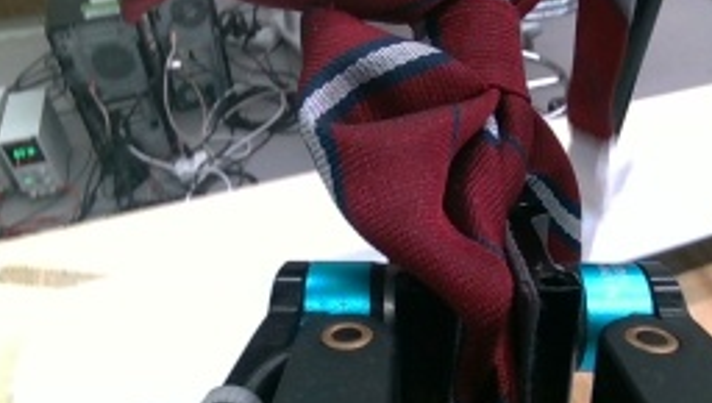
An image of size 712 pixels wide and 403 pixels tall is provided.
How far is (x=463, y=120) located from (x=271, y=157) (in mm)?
1389

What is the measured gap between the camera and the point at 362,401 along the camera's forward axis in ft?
0.196

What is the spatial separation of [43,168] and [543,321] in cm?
145.9

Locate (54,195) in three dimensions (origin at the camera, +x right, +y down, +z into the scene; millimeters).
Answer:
(-677, -12, 1416)

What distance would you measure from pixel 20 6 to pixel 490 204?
7.681 ft

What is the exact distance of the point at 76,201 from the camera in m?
1.396

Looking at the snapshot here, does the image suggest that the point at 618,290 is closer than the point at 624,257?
Yes

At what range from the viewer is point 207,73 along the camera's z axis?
5.113 ft

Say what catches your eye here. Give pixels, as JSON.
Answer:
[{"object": "striped tie", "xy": [426, 145]}]

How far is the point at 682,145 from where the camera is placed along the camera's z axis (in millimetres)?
346

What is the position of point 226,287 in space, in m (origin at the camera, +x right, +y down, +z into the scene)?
(-0.059, 0.040, 0.285)

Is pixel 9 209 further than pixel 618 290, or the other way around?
pixel 9 209

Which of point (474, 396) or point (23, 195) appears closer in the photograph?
point (474, 396)

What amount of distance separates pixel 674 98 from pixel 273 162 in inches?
43.99

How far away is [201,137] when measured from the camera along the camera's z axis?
1.491m

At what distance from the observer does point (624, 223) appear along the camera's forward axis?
30.1 centimetres

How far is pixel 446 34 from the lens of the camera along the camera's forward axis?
0.260 ft

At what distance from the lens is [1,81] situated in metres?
1.813
